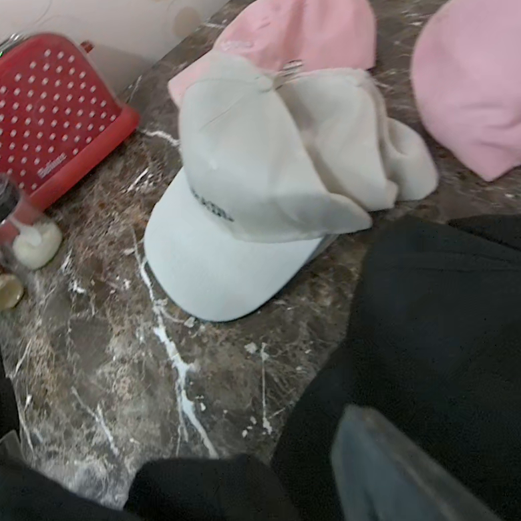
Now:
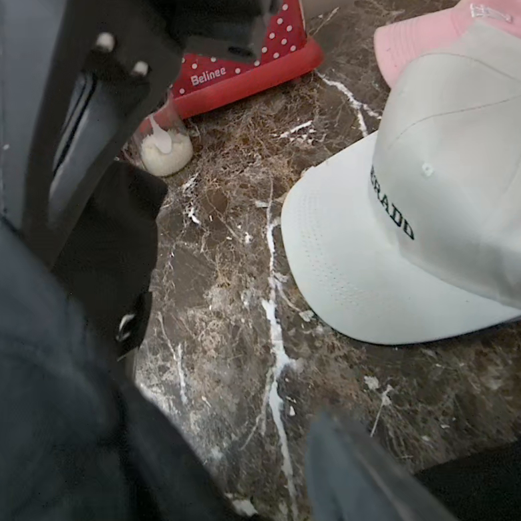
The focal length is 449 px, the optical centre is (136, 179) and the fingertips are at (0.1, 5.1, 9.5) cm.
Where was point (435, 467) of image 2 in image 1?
[310, 385]
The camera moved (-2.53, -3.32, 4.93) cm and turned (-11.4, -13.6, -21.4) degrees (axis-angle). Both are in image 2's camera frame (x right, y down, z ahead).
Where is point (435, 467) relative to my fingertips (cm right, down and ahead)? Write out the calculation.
Match in image 1: (310, 385)
Lens distortion: small
Without the rotation = (310, 385) rotated by (11.4, 13.6, 21.4) degrees = (346, 370)
Disparity in y = 370 − 467 = -97 px
Pixels from centre = 370 − 179 = 191 px
Depth = (focal length × move down − pixels from centre × move ahead) / disparity = (449 × (-3.32) − 191 × 4.93) / (-97) = (-1490.68 − 941.63) / (-97) = -2432.31 / (-97) = 25.1 cm
Right of the camera ≈ 16.7 cm
Down from the camera ≈ 15.1 cm
From the fingertips = (right, down, depth) − fingertips = (16.7, 15.1, 25.1) − (0.1, 5.1, 9.5) = (16.6, 10.0, 15.6) cm
Is that point where the fingertips would close? no
